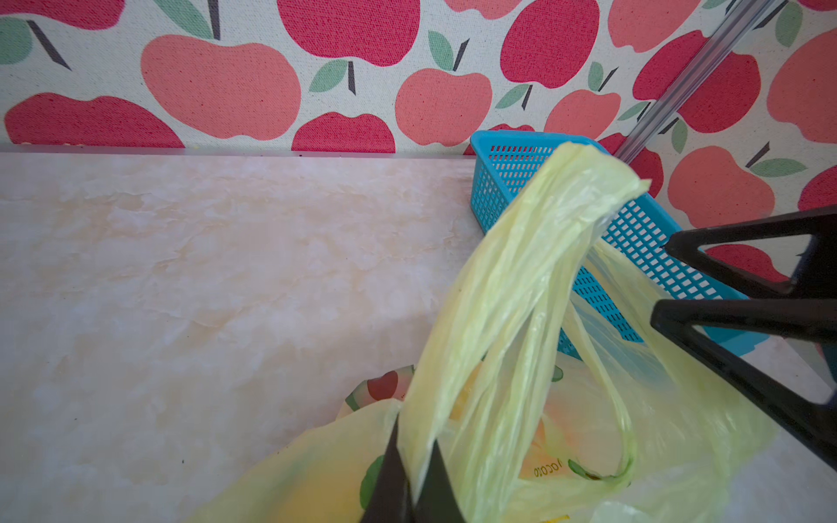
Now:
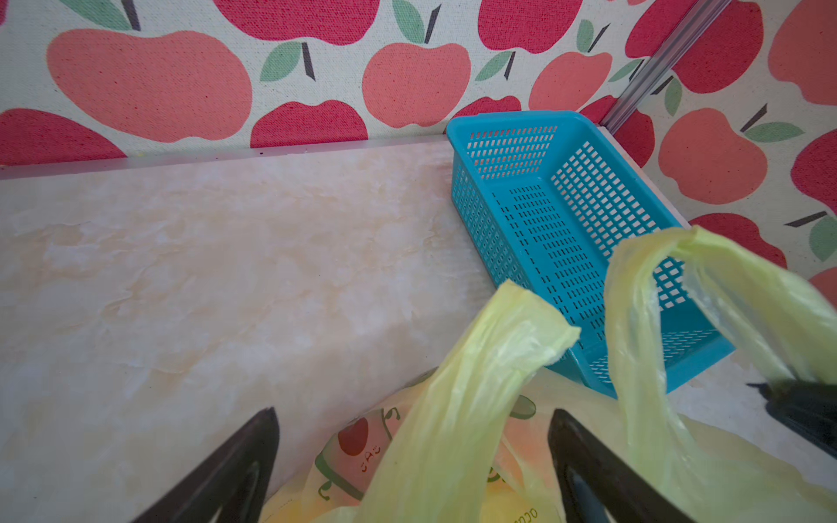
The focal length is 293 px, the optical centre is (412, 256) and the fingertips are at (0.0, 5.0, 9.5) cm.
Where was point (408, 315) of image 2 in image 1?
[427, 302]
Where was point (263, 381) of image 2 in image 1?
[289, 344]
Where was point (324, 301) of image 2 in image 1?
[350, 281]
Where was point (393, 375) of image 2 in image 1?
[411, 353]
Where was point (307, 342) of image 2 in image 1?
[332, 315]
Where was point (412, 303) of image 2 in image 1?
[431, 292]
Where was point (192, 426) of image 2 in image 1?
[222, 376]
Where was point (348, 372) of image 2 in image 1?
[368, 346]
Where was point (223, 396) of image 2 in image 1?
[252, 353]
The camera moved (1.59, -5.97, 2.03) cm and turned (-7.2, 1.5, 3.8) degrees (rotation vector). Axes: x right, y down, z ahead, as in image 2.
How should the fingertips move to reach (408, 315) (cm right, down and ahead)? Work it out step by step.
Same point in image 1: (427, 302)
Lens distortion: small
Without the rotation = (427, 302) rotated by (7.2, -1.5, -3.8) degrees = (421, 264)
Parallax in y = 264 − 315 = -51 px
Pixels from centre = 264 − 256 = 8 px
Depth = (focal length × move down − pixels from centre × move ahead) / parallax = (293 × (-5.97) − 8 × 2.03) / (-51) = (-1749.21 − 16.24) / (-51) = -1765.45 / (-51) = 34.6 cm
Right of the camera ≈ -0.5 cm
Down from the camera ≈ 6.5 cm
Offset = (right, down, depth) − fingertips = (-0.5, 6.5, 34.6) − (0.0, 5.0, 9.5) = (-0.5, 1.5, 25.1) cm
Is that point where the fingertips would close? no
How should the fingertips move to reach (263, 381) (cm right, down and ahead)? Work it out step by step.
Same point in image 1: (289, 344)
Lens distortion: small
Without the rotation = (289, 344) rotated by (7.2, -1.5, -3.8) degrees = (289, 314)
Parallax in y = 314 − 381 = -67 px
Pixels from centre = 314 − 256 = 58 px
Depth = (focal length × move down − pixels from centre × move ahead) / parallax = (293 × (-5.97) − 58 × 2.03) / (-67) = (-1749.21 − 117.74) / (-67) = -1866.95 / (-67) = 27.9 cm
Right of the camera ≈ -14.2 cm
Down from the camera ≈ 11.1 cm
Offset = (right, down, depth) − fingertips = (-14.2, 11.1, 27.9) − (0.0, 5.0, 9.5) = (-14.2, 6.1, 18.4) cm
Is that point where the fingertips would close? no
